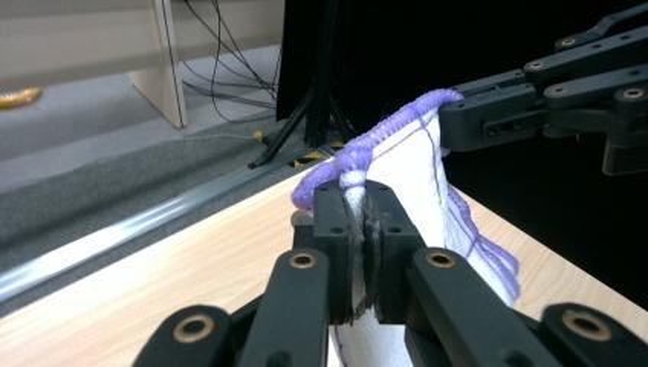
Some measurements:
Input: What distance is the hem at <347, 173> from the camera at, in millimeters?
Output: 110 millimeters.
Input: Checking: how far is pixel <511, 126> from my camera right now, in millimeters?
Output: 143 millimeters.
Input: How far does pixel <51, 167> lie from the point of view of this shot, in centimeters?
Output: 130.2 centimeters.
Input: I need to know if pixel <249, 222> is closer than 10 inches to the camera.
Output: Nope.
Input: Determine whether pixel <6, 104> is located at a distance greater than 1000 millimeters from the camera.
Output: Yep.
